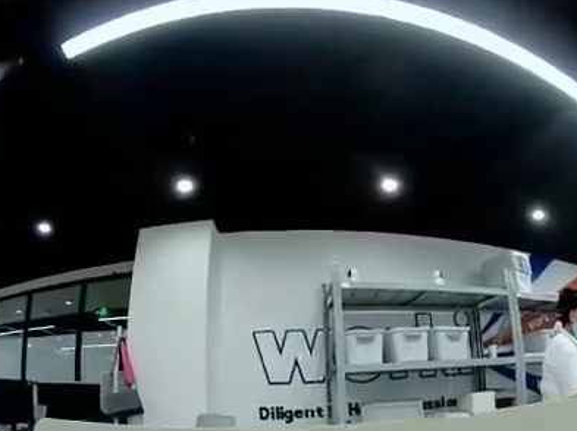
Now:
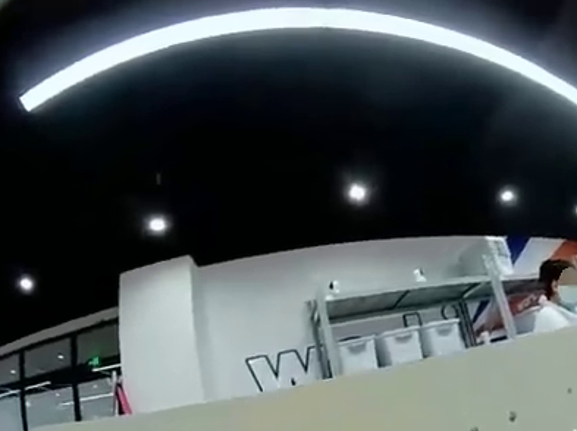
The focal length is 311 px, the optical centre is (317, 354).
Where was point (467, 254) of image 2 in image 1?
[489, 265]
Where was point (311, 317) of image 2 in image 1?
[324, 300]
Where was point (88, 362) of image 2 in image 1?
[96, 312]
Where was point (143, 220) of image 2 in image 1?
[170, 181]
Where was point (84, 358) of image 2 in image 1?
[92, 307]
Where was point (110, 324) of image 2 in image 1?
[123, 278]
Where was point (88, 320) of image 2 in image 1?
[101, 270]
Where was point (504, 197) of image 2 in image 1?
[534, 215]
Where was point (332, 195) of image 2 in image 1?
[361, 186]
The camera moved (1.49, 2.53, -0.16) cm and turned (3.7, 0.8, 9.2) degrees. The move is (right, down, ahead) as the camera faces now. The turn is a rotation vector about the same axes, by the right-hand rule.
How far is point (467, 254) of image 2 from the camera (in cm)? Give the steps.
Same point in image 1: (489, 265)
Lens distortion: too large to triangulate
Estimated depth ≈ 265.1 cm
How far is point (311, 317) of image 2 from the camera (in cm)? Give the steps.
Same point in image 1: (324, 300)
Lens distortion: small
Corrected for the turn = (324, 300) rotated by (-3.7, -0.8, -9.2) degrees = (313, 320)
Disparity in y = 320 − 317 = 3 px, too small to triangulate
Estimated depth ≈ 266.7 cm
